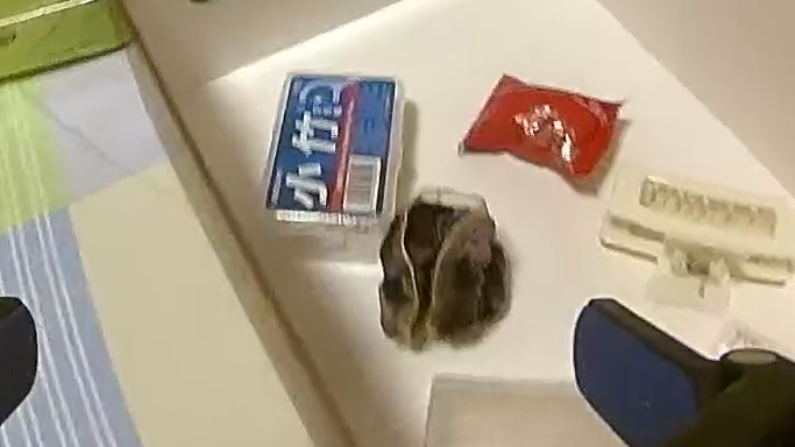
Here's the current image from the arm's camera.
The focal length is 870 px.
**Question:** Give the true size of the red snack packet seen at (546, 126) along its longest axis.
Options: 86 mm | 61 mm | 121 mm
**Answer:** 61 mm

**Question:** Do you know how wide the red snack packet seen at (546, 126) is?
Options: 35 mm | 55 mm | 88 mm
**Answer:** 35 mm

